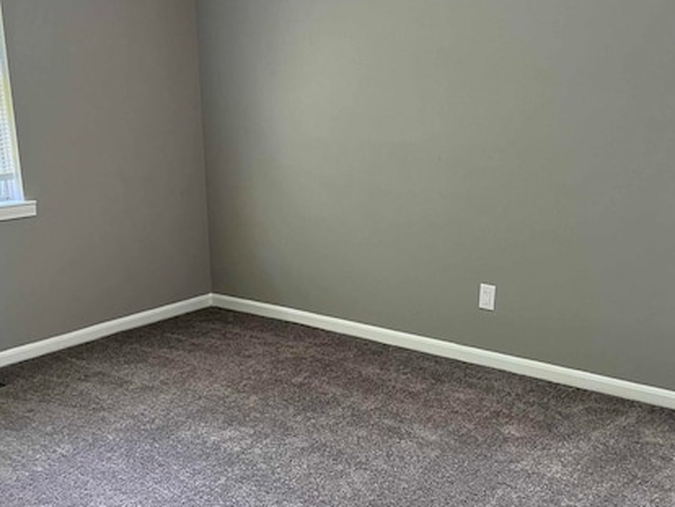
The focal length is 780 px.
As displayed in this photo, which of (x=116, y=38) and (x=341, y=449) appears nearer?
(x=341, y=449)

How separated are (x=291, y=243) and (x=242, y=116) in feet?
2.66

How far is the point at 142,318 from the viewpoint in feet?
15.3

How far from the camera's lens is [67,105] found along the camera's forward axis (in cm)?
417

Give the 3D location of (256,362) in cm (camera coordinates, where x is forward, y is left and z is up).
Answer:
(403, 42, -57)

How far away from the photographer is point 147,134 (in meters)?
4.58

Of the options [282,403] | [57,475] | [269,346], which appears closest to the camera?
[57,475]

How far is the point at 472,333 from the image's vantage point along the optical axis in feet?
13.1

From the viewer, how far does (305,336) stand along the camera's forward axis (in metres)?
4.44

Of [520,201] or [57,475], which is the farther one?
[520,201]

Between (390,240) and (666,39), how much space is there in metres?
1.66

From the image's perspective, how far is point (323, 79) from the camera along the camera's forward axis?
430 cm

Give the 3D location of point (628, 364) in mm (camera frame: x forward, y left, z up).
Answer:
(3499, -1339, -510)

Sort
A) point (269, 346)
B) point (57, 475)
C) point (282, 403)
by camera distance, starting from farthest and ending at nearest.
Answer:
1. point (269, 346)
2. point (282, 403)
3. point (57, 475)

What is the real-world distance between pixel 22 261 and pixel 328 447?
6.56 ft

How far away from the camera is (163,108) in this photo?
4.66m

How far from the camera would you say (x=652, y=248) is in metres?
3.36

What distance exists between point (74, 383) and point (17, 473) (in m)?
0.90

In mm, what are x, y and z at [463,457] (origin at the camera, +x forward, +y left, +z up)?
(2954, -490, -791)

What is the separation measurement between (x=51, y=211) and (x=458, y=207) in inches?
83.4

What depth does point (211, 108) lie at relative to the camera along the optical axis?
4.84 metres

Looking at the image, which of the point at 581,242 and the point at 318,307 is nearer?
the point at 581,242

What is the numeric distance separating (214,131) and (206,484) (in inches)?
103
